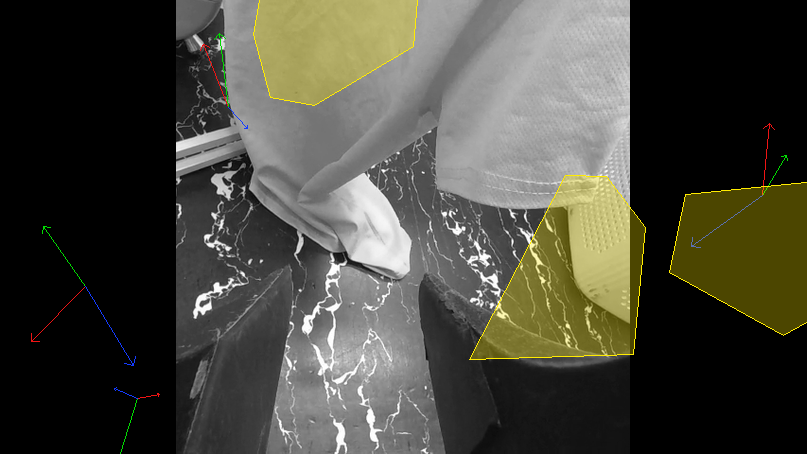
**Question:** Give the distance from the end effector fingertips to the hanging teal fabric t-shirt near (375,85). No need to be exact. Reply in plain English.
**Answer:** Close to 17 centimeters.

